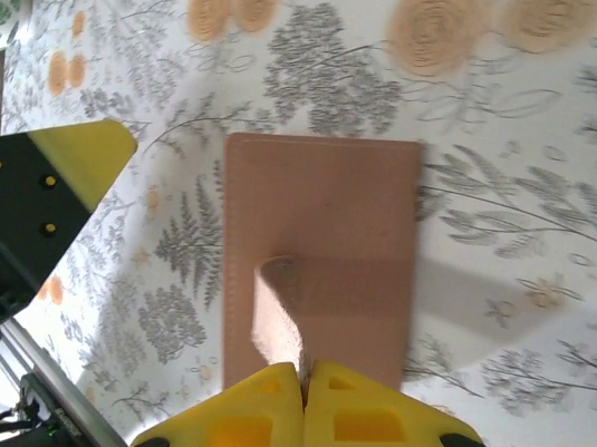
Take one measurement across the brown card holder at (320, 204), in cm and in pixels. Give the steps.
Actual size ≈ 7.8 cm
Edge pixels: (225, 260), (413, 262)
Apparent size = sqrt((413 - 225)^2 + (262 - 260)^2) = 188 px
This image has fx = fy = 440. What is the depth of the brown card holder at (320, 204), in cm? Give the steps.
Distance = focal length * actual size / apparent size = 440 * 7.8 / 188 = 18.3 cm
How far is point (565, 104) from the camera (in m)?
0.15
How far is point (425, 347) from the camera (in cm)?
18.0
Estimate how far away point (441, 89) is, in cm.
17.3
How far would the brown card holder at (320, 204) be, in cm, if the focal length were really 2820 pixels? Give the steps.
Distance = focal length * actual size / apparent size = 2820 * 7.8 / 188 = 117.0 cm
